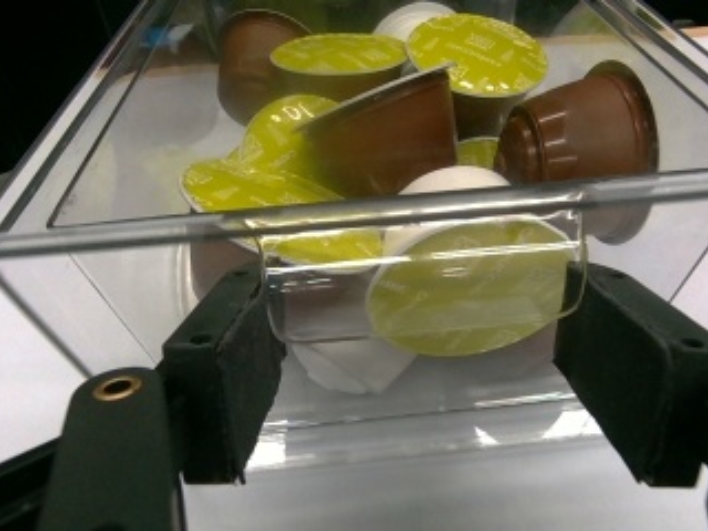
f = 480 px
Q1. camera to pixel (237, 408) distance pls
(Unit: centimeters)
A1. ~8.0cm

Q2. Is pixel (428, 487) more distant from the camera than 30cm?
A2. no

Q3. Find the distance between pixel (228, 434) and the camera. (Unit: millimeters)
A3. ~78mm

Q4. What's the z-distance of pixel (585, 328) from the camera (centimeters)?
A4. ~9.4cm

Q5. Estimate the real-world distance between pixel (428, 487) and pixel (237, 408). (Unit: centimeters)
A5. ~14.2cm

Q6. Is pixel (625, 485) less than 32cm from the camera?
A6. yes

